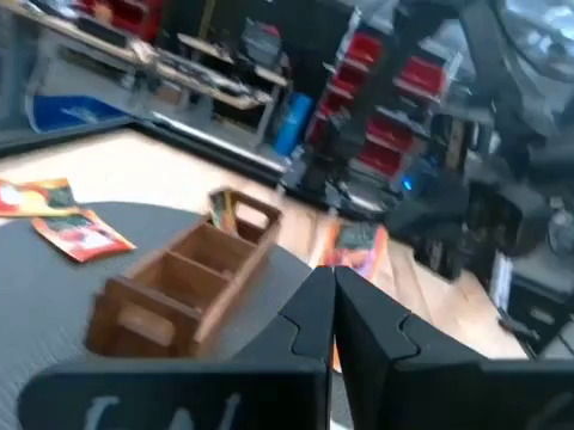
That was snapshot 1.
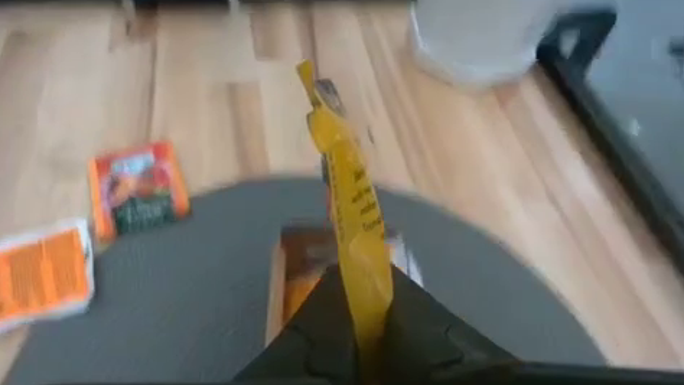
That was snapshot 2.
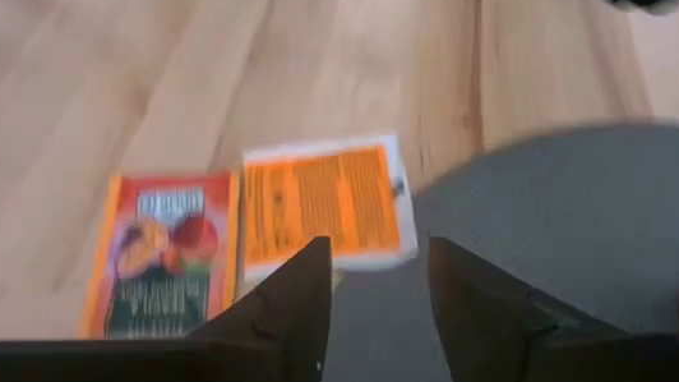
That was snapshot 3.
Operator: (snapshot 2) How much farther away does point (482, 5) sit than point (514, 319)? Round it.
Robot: 0.08 m
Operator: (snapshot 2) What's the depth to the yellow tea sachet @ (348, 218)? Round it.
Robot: 0.09 m
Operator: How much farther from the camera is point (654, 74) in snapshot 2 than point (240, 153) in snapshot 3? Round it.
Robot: 1.85 m
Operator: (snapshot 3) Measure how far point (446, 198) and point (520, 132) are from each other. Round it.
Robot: 0.06 m
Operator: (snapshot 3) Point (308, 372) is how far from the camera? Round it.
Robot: 0.07 m
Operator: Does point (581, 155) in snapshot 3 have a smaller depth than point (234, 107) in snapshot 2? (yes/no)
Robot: yes
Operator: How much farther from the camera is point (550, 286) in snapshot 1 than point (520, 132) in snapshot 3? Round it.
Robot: 0.56 m
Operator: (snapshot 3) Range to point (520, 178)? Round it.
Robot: 0.20 m
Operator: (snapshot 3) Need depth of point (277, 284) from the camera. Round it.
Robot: 0.08 m
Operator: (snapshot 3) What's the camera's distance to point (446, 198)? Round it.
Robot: 0.20 m
